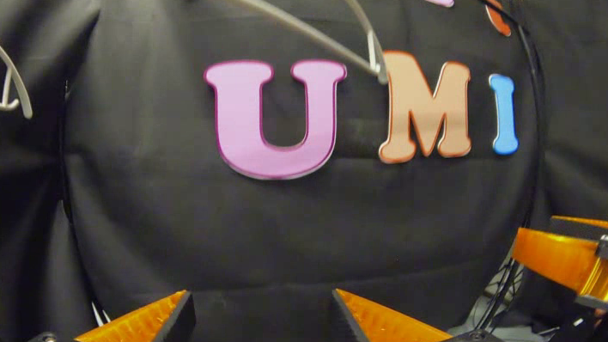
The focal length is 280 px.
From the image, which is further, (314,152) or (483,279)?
(483,279)

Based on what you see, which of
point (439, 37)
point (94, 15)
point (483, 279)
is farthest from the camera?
point (483, 279)

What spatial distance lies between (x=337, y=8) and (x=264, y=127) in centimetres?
37.7

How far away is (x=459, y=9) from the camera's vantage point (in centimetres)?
60.4

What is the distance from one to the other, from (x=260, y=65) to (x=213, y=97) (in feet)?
0.410

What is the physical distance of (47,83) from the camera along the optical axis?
31.9 centimetres

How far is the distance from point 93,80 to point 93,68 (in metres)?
0.033

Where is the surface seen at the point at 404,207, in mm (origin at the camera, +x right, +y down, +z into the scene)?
(242, 97, 622)

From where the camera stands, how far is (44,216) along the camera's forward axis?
0.350 metres

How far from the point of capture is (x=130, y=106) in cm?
46.8

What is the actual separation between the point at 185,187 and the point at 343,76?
1.390 ft

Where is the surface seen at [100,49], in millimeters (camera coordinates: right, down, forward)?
(-433, -310, 421)

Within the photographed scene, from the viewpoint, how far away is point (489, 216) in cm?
67.2

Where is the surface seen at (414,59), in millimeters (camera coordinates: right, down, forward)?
(278, -301, 581)

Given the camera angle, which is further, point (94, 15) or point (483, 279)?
point (483, 279)

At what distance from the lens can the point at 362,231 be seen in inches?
23.87

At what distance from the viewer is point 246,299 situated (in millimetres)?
545

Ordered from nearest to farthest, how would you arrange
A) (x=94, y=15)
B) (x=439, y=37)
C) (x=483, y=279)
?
(x=94, y=15)
(x=439, y=37)
(x=483, y=279)

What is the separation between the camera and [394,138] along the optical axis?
0.579 metres

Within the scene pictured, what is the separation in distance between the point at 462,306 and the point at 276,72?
3.189 ft

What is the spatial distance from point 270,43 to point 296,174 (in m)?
0.325

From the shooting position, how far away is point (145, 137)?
48.0cm

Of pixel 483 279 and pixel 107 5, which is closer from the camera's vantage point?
pixel 107 5
